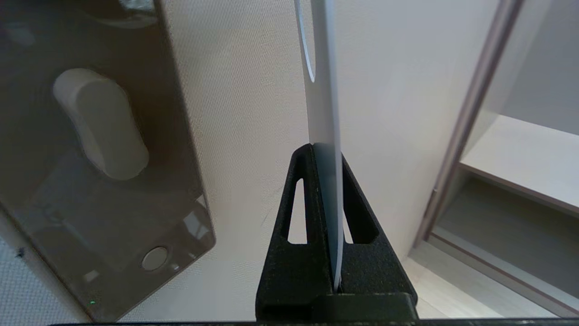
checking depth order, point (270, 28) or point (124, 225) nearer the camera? point (124, 225)
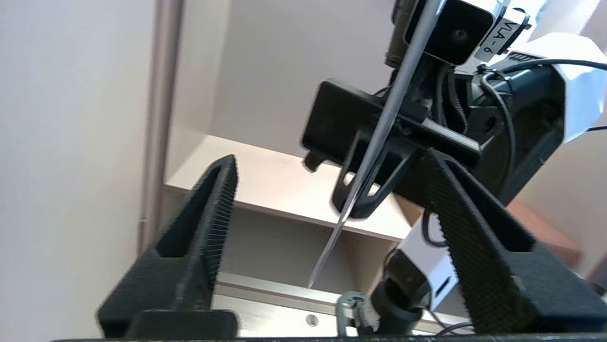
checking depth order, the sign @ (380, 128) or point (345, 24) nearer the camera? the sign @ (380, 128)
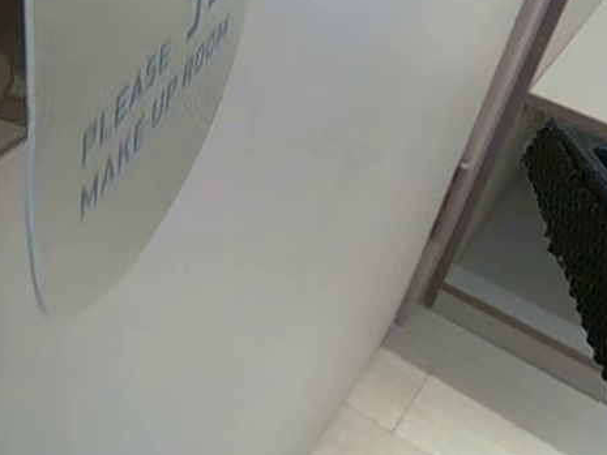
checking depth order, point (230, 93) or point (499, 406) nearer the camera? point (230, 93)
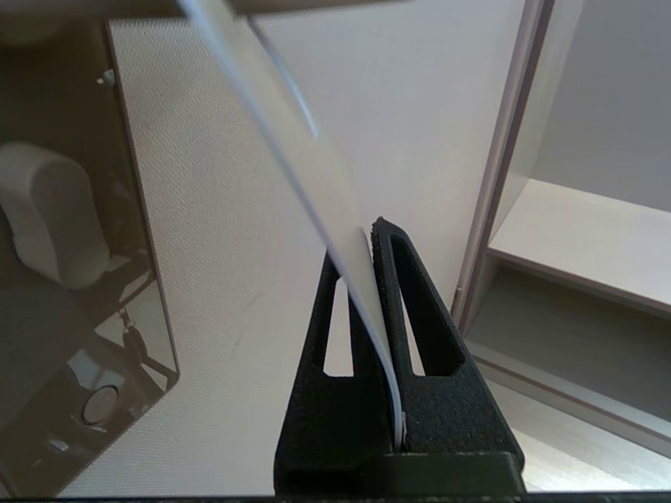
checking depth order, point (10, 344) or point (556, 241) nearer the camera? point (10, 344)
